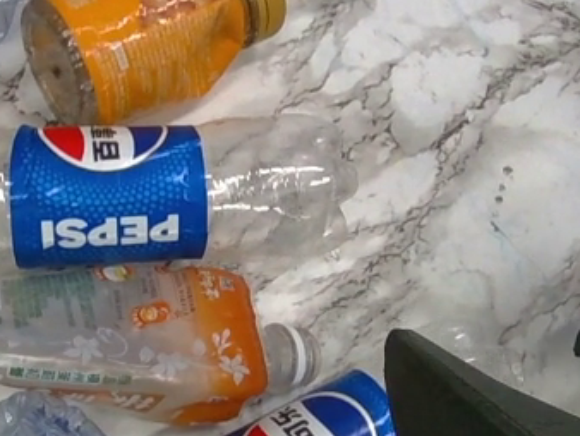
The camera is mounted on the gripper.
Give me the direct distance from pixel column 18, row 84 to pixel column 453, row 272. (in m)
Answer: 0.237 m
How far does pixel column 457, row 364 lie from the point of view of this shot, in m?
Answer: 0.124 m
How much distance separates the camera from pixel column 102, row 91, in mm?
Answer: 269 mm
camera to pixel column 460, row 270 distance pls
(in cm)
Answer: 36.1 cm
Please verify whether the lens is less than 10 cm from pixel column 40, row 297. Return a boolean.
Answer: false
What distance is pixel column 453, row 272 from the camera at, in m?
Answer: 0.359 m
